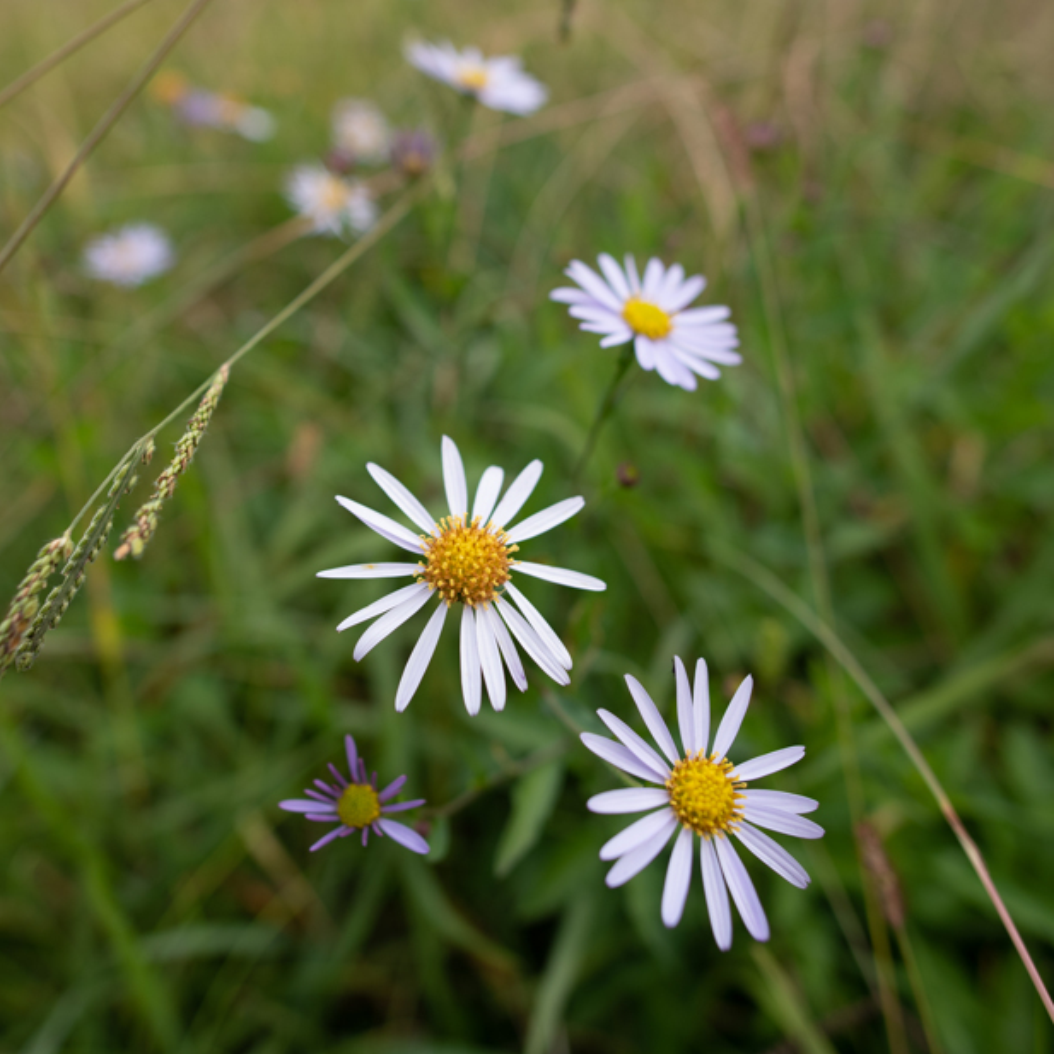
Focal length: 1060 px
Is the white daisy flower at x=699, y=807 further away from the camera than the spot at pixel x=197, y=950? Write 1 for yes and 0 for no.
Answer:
0
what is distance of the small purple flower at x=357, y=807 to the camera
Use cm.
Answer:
12.8 centimetres
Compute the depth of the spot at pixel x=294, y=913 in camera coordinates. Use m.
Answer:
0.229 metres
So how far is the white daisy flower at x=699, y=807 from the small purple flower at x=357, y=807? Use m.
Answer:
0.041 metres
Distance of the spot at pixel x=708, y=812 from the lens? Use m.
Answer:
0.129 metres
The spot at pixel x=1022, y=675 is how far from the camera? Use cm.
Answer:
24.1 centimetres
